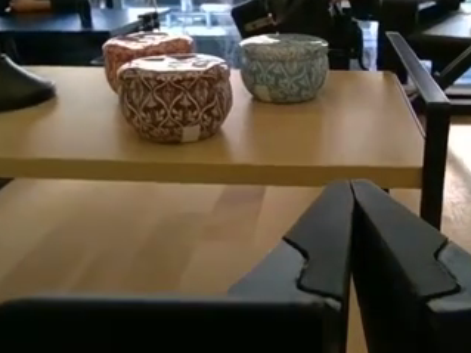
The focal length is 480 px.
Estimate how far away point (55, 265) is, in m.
0.39
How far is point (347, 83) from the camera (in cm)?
37.4
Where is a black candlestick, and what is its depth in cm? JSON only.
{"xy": [5, 89], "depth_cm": 31.8}
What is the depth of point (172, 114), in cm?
25.0
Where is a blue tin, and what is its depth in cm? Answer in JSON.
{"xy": [284, 73], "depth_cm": 31.7}
